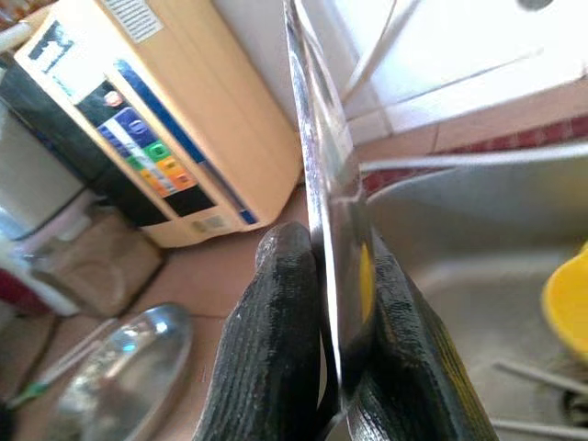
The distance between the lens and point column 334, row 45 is 398 millimeters.
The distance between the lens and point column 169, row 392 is 289 millimeters.
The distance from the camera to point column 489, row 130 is 351 millimeters.
